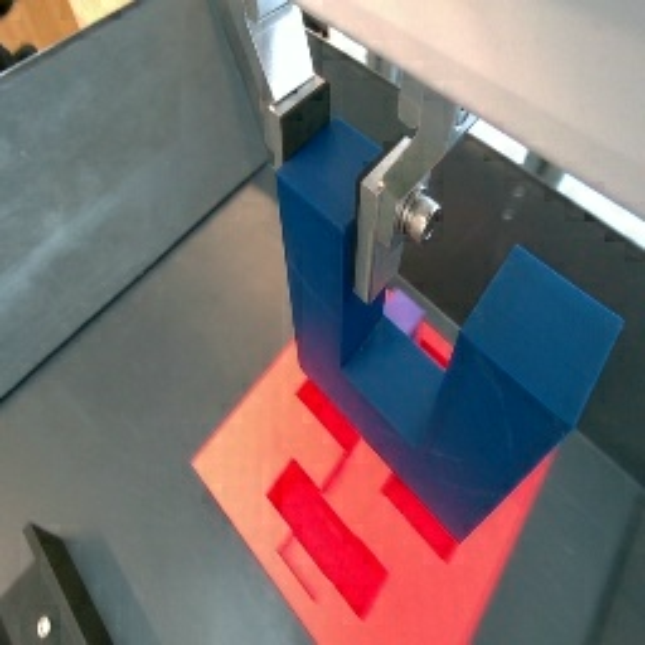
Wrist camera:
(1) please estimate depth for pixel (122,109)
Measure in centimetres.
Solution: 48 cm
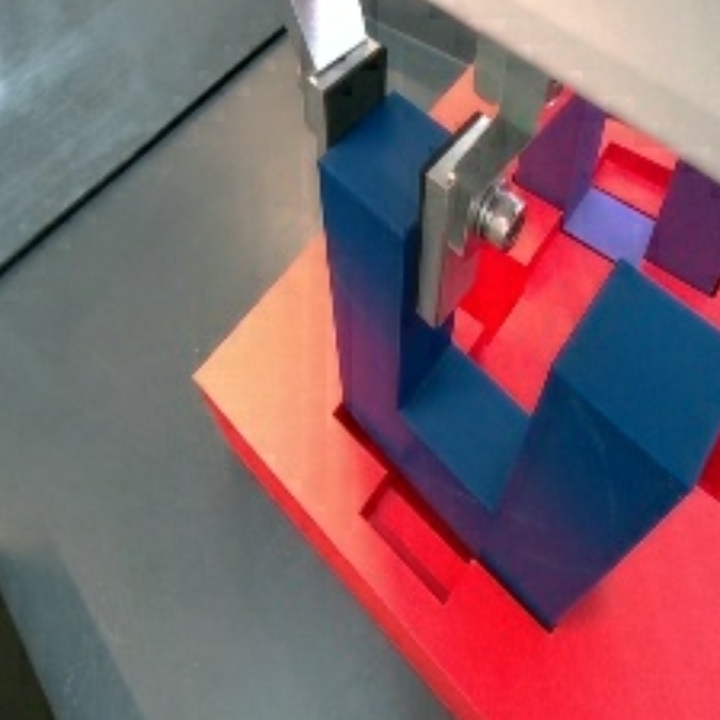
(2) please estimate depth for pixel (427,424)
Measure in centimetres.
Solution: 17 cm
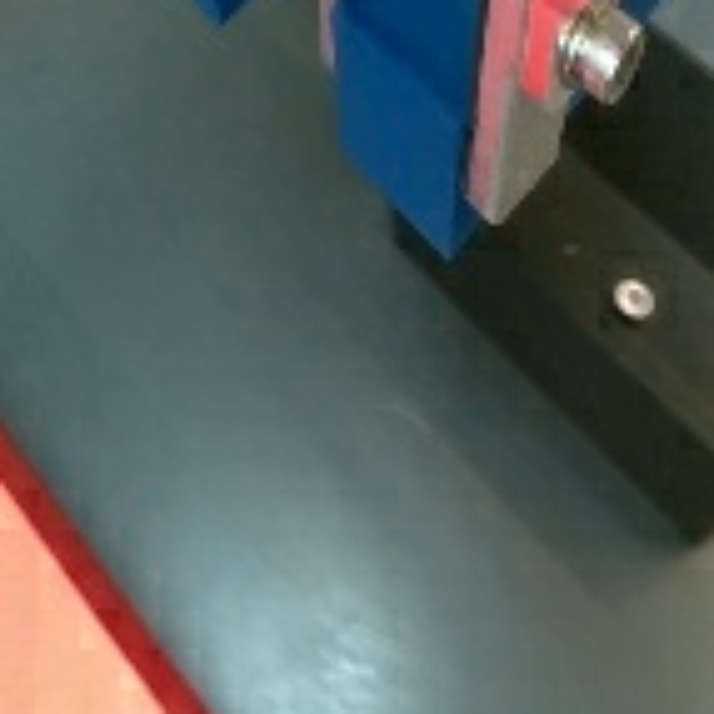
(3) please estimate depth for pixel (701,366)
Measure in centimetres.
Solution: 24 cm
